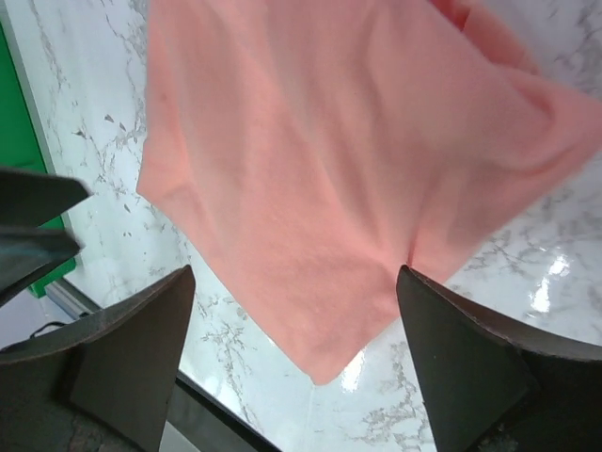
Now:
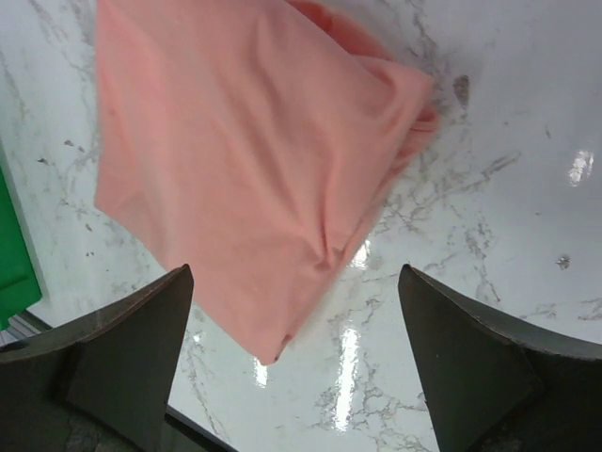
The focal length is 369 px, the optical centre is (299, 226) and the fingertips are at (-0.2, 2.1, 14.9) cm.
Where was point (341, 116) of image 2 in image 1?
[466, 144]
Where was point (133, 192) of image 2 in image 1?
[180, 183]
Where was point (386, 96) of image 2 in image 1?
[539, 128]
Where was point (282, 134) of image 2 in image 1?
[379, 153]
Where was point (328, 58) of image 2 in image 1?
[463, 71]
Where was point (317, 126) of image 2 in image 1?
[428, 150]
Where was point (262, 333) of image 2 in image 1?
[319, 354]
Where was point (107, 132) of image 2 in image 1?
[156, 116]
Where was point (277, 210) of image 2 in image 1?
[354, 230]
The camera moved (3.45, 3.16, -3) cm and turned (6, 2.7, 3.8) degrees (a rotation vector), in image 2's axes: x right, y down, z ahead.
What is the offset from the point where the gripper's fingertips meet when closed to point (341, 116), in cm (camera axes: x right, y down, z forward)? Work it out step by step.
In image 1: (466, 144)
Lens distortion: small
Corrected for the turn = (466, 144) rotated by (-6, -2.7, -3.8) degrees = (438, 175)
Parallax in x = 438 − 341 = 97 px
Pixels from centre = 438 − 299 = 139 px
Depth = (focal length × move right − pixels from centre × move ahead) ÷ parallax = (369 × 3.45 − 139 × (-3)) ÷ 97 = (1273.05 − (-417)) ÷ 97 = 1690.05 ÷ 97 = 17.4 cm
Right of the camera = (x − centre x) × depth ÷ focal length = (341 − 299) × 17.4 ÷ 369 = 2.0 cm
Down from the camera = (y − centre y) × depth ÷ focal length = (116 − 226) × 17.4 ÷ 369 = -5.2 cm
From the fingertips = (right, down, depth) − fingertips = (2.0, -5.2, 17.4) − (-0.2, 2.1, 14.9) = (2.2, -7.3, 2.5) cm
Between the fingers? no
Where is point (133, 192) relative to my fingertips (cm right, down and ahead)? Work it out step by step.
In image 1: (180, 183)
Lens distortion: small
Corrected for the turn = (180, 183) rotated by (-6, -2.7, -3.8) degrees = (160, 230)
Parallax in y = 230 − 192 = 38 px
Pixels from centre = 230 − 226 = 4 px
Depth = (focal length × move down − pixels from centre × move ahead) ÷ parallax = (369 × 3.16 − 4 × (-3)) ÷ 38 = (1166.04 − (-12)) ÷ 38 = 1178.04 ÷ 38 = 31.0 cm
Right of the camera = (x − centre x) × depth ÷ focal length = (133 − 299) × 31.0 ÷ 369 = -13.9 cm
Down from the camera = (y − centre y) × depth ÷ focal length = (192 − 226) × 31.0 ÷ 369 = -2.9 cm
From the fingertips = (right, down, depth) − fingertips = (-13.9, -2.9, 31.0) − (-0.2, 2.1, 14.9) = (-13.7, -5.0, 16.1) cm
Between the fingers? no
